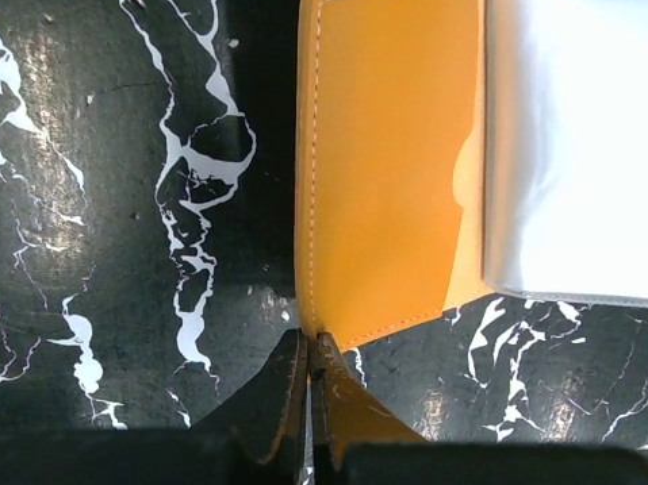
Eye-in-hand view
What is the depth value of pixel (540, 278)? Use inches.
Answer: That's 6.3 in.
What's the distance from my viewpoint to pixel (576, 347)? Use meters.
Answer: It's roughly 0.211 m from the lens.
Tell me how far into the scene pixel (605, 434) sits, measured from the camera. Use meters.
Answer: The depth is 0.236 m.
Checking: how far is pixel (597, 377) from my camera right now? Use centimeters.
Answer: Roughly 22.0 cm from the viewpoint.
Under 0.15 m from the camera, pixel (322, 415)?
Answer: yes
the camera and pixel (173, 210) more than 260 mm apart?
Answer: no
